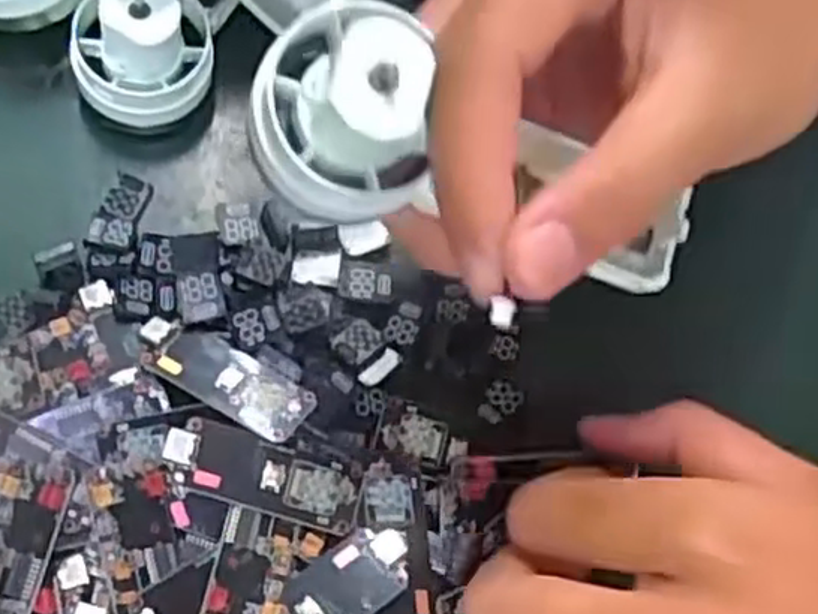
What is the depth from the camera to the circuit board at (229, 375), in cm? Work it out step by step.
Edges: (143, 331), (306, 423)
Real size across the line of sight ≈ 5.0 cm
Apparent size = √((306 − 143)² + (423 − 331)²) = 187 px
Focal length ≈ 980 px
Depth = focal length × real size ÷ apparent size = 980 × 5.0 ÷ 187 = 26.2 cm
